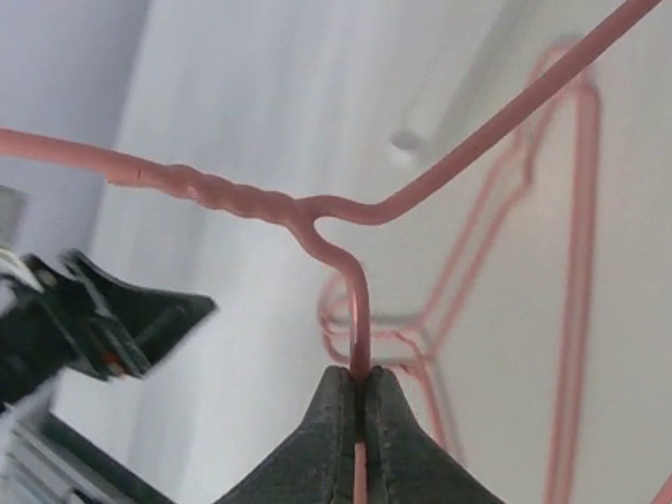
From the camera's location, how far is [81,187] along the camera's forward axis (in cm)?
90.8

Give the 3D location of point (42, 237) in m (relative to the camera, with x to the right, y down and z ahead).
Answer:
(-0.363, -0.017, 0.886)

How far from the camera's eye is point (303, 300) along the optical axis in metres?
0.598

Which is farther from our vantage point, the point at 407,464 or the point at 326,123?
the point at 326,123

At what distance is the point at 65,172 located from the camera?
893 millimetres

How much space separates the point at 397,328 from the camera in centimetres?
52.6

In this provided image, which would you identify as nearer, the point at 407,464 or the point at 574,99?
the point at 407,464

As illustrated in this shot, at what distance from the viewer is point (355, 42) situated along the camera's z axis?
0.611 meters

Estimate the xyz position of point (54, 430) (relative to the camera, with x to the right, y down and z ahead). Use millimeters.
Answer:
(-339, 215, 843)

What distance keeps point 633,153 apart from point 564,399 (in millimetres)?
159

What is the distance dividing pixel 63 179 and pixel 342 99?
445 millimetres

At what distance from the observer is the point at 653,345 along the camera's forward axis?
0.397 m

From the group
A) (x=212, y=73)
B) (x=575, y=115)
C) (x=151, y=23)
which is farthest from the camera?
(x=151, y=23)

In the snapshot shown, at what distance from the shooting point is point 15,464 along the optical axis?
34.64 inches

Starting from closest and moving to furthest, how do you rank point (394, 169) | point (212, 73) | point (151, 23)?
point (394, 169) < point (212, 73) < point (151, 23)

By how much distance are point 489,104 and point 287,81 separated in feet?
0.747

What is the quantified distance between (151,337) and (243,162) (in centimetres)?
23.6

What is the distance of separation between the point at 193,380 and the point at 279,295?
5.35 inches

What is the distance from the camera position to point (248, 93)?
700 millimetres

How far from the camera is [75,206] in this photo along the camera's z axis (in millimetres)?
907

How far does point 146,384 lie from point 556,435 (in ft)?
1.482

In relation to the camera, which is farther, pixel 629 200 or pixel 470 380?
pixel 470 380

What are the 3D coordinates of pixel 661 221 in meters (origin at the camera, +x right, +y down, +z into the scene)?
(0.194, -0.018, 0.407)
